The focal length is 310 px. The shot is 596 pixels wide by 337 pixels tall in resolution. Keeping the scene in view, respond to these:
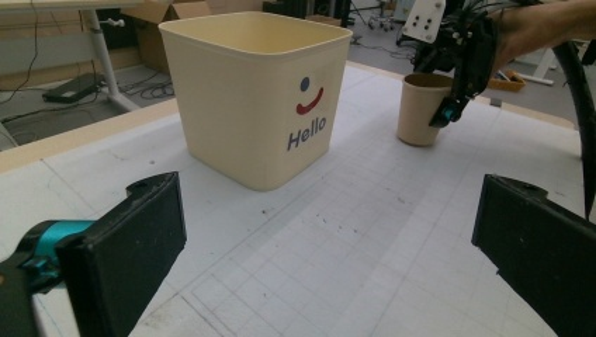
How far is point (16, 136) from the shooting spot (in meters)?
1.525

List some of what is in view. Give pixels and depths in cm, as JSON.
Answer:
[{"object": "tub", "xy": [260, 106], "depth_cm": 26.9}, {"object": "gripped cup", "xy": [420, 111], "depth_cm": 39.7}]

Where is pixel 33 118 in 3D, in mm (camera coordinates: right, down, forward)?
(-1473, -279, 1680)

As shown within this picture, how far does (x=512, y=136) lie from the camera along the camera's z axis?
50.0 cm

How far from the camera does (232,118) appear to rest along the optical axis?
291 millimetres

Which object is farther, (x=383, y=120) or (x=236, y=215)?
(x=383, y=120)

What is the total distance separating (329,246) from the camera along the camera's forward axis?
274 mm

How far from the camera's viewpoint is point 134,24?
2228 millimetres

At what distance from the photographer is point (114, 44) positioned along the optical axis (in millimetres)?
2194

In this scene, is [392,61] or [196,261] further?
[392,61]

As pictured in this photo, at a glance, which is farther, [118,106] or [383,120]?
[118,106]

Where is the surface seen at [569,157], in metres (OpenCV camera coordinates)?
(0.408, -0.016, 0.454)

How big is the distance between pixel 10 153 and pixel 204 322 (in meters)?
0.336

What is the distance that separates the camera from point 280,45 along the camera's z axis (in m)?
0.389

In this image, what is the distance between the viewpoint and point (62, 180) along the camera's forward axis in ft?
1.051

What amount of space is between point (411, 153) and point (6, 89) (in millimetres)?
2331

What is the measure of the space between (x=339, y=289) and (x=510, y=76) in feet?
10.358

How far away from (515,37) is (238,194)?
37.0 cm
